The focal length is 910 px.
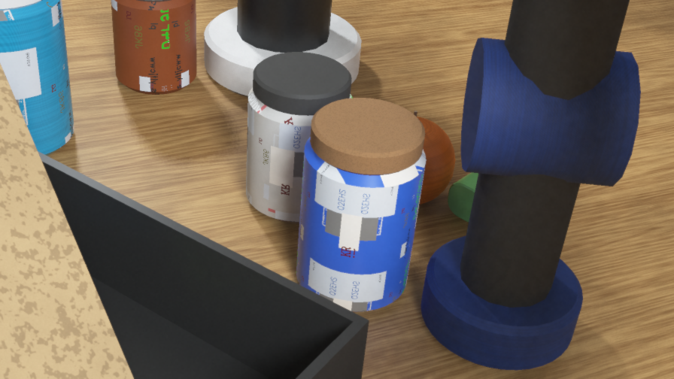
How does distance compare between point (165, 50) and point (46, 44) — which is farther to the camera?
point (165, 50)

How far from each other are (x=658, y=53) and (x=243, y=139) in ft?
1.507

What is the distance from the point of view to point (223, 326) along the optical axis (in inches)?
20.33

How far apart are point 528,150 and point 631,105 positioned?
0.055 metres

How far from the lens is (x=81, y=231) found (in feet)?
1.824

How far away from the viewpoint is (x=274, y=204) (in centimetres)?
62.6

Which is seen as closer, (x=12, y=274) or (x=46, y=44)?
(x=12, y=274)

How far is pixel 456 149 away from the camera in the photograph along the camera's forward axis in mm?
739

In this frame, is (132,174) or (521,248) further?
(132,174)

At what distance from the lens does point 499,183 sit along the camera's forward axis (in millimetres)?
493

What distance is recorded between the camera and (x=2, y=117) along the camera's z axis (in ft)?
1.387

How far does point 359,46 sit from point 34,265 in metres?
0.475

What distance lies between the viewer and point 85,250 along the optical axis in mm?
563

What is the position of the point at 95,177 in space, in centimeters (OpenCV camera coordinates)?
(-17.7, -0.9, 66.7)

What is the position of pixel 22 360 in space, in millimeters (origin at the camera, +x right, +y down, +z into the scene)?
(-124, 68, 359)

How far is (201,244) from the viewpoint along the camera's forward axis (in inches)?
19.44

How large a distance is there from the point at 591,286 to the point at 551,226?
0.128m
